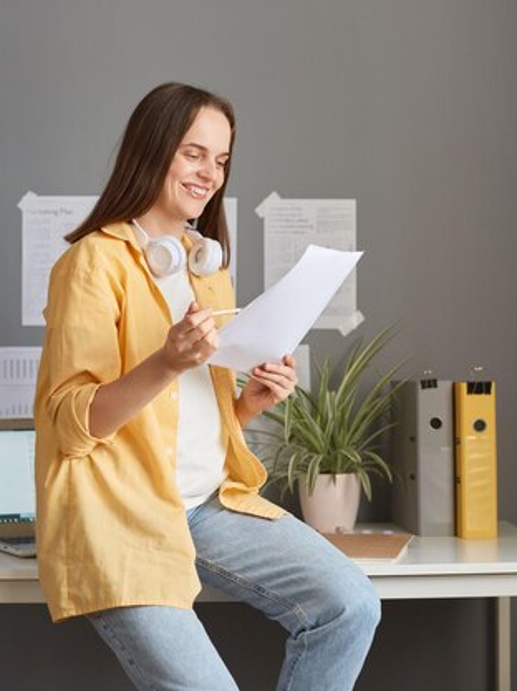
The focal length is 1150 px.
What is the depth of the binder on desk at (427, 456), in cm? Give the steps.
Edges: (423, 377), (423, 536)
Real size ≈ 32.9 cm
Size in pixels = 536 - 377 = 159 px
Distance = focal length × real size / size in pixels = 1150 × 32.9 / 159 = 238.0 cm
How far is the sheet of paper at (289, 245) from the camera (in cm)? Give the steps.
Edges: (316, 199), (316, 329)
Real size ≈ 30.0 cm
Size in pixels = 329 - 199 = 130 px
Distance = focal length × real size / size in pixels = 1150 × 30.0 / 130 = 265.4 cm
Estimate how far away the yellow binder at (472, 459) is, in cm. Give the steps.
Edges: (474, 379), (476, 539)
Real size ≈ 32.7 cm
Size in pixels = √((476 - 474)² + (539 - 379)²) = 160 px
Distance = focal length × real size / size in pixels = 1150 × 32.7 / 160 = 235.0 cm
